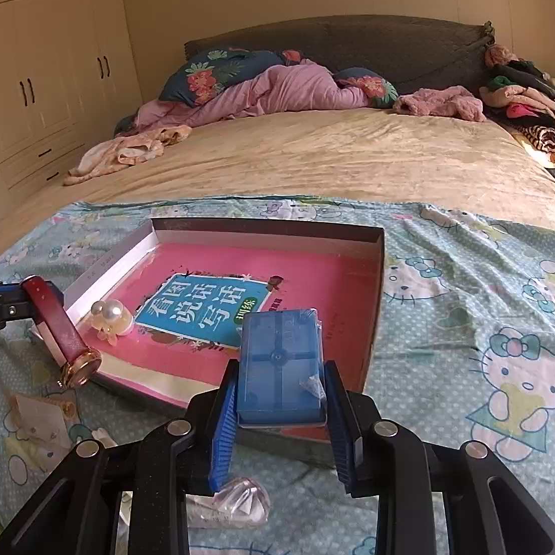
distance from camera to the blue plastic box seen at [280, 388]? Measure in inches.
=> 3.9 in.
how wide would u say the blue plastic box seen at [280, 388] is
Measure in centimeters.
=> 2.9 cm.
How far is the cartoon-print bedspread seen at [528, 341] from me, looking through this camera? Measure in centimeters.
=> 19.1 cm.
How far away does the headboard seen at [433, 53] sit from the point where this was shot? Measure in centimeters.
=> 123.5 cm.
